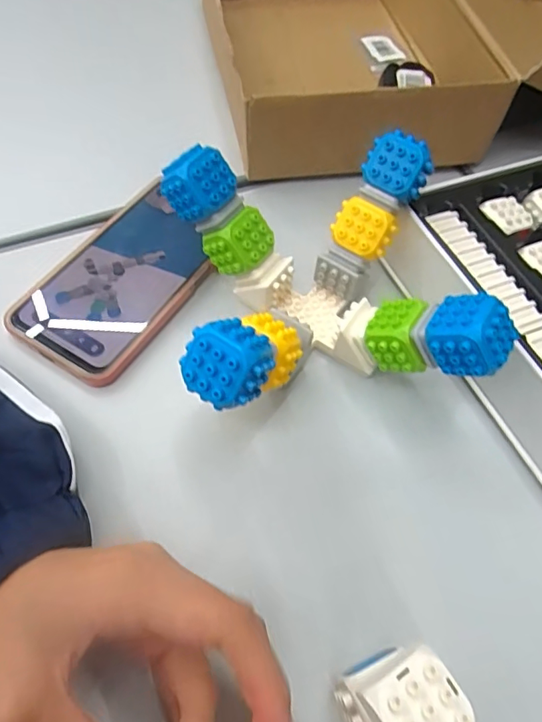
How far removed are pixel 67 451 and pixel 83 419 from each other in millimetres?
46

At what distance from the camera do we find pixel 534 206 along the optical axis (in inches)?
13.60

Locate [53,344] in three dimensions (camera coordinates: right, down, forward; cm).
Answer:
(-13.3, -1.0, 30.2)

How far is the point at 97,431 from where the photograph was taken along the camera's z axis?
291 millimetres

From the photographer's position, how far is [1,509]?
0.22 meters

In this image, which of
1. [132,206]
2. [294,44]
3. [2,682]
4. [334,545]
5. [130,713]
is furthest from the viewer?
[294,44]

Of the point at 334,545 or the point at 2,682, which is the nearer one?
the point at 2,682

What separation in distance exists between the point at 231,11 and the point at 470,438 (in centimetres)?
49.4

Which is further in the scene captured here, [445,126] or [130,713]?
[445,126]

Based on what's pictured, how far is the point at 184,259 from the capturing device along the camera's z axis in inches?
13.22

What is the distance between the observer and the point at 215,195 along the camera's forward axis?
0.910 ft

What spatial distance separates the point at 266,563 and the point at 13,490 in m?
0.13

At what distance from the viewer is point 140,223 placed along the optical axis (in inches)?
14.01

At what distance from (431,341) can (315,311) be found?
102mm

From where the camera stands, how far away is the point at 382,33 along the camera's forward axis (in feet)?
1.69

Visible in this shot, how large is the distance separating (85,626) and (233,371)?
10.8 cm

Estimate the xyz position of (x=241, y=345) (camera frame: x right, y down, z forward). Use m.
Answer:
(-0.013, -0.007, 0.217)

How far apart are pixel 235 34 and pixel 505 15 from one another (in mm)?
349

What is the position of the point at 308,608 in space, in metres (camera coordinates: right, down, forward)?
(0.019, 0.124, 0.248)

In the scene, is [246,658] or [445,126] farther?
[445,126]

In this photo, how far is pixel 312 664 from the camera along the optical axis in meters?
0.23

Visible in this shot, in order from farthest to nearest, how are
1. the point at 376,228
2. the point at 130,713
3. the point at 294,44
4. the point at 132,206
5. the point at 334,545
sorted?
the point at 294,44 > the point at 132,206 > the point at 376,228 > the point at 334,545 > the point at 130,713

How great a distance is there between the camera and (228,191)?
0.933ft
